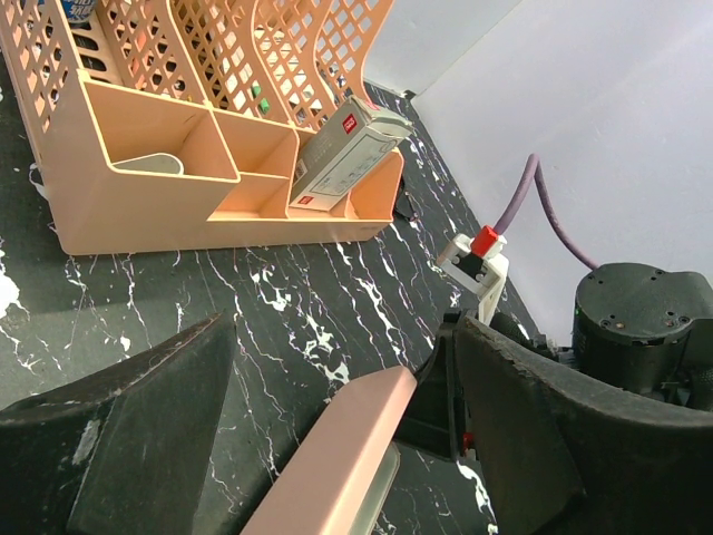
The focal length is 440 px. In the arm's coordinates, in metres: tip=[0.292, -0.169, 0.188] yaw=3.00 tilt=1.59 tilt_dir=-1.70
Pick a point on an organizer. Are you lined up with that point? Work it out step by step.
Organizer: at (224, 86)
Spot straight below the gripper: (141, 455)
Gap right in the image ≈ -0.043 m (as if seen from straight overhead; perspective puts the point's pixel right of the landing spot)
Gap up in the image ≈ 0.313 m
Image right, in the arm's axes = (cos(yaw), sin(yaw)) = (cos(3.00), sin(3.00)) = (-0.990, 0.141)
Image up, in the arm's axes = (-sin(yaw), cos(yaw)) = (-0.141, -0.990)
Move = gap right × image right + gap up × image up = -0.043 × (-0.990, 0.141) + 0.313 × (-0.141, -0.990) = (-0.002, -0.316) m
New position = tip + move = (0.292, -0.169) + (-0.002, -0.316) = (0.290, -0.485) m
Length of the move = √((-0.002)² + (-0.316)²) = 0.316 m
Lined up (within 0.02 m)? 0.316 ≥ 0.02, so no
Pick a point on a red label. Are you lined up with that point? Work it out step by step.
Red label: at (350, 123)
Spot straight below the gripper: (141, 455)
Gap right in the image ≈ 0.040 m
Gap up in the image ≈ 0.234 m
Image right, in the arm's axes = (cos(yaw), sin(yaw)) = (cos(3.00), sin(3.00)) = (-0.990, 0.141)
Image up, in the arm's axes = (-sin(yaw), cos(yaw)) = (-0.141, -0.990)
Move = gap right × image right + gap up × image up = 0.040 × (-0.990, 0.141) + 0.234 × (-0.141, -0.990) = (-0.073, -0.226) m
New position = tip + move = (0.292, -0.169) + (-0.073, -0.226) = (0.219, -0.395) m
Length of the move = √((-0.073)² + (-0.226)²) = 0.237 m
Lined up (within 0.02 m)? 0.237 ≥ 0.02, so no
